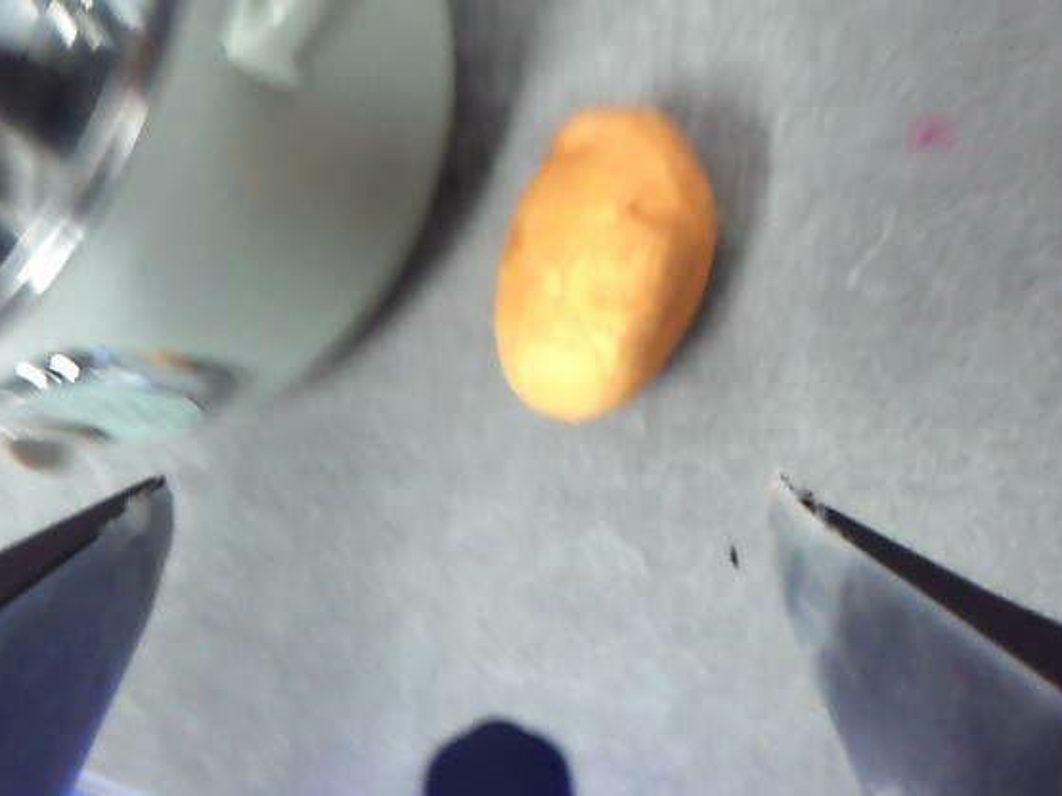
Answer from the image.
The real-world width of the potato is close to 6.1 centimetres.
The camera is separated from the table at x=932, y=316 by 23.9 centimetres.
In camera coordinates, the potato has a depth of 23.3 centimetres.
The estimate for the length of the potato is 9.4 centimetres.
